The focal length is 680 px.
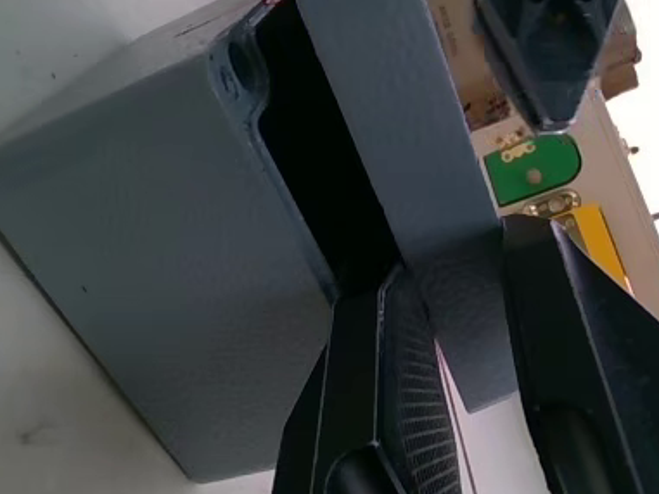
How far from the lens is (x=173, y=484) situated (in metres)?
0.124

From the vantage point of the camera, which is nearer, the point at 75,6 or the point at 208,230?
the point at 208,230

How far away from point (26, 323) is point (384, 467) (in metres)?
0.063

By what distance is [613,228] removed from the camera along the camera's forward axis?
420 millimetres

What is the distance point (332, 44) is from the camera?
3.31 inches

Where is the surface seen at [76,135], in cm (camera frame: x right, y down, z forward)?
(-3.4, -1.5, 9.3)

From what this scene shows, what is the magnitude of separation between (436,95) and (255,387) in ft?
0.177

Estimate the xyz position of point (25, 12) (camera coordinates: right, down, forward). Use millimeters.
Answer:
(-55, -43, 125)

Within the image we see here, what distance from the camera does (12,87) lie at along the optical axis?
11.5 centimetres

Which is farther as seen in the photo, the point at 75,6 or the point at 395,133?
the point at 75,6

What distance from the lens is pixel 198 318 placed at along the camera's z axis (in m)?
0.104

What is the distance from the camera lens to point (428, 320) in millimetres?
100

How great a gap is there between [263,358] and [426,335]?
1.00 inches

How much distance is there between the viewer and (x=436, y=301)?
0.320 ft

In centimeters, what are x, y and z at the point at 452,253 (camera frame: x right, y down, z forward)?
(1.7, 0.1, 9.5)

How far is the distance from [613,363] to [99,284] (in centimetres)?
7.3

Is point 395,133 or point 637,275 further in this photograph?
point 637,275

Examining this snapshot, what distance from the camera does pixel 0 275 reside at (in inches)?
3.97

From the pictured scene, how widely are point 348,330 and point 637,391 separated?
3.3 cm

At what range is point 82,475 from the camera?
4.15 inches

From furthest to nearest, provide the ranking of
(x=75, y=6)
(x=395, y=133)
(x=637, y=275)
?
1. (x=637, y=275)
2. (x=75, y=6)
3. (x=395, y=133)

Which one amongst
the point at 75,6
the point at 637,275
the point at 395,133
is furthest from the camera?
the point at 637,275

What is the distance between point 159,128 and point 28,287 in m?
0.034
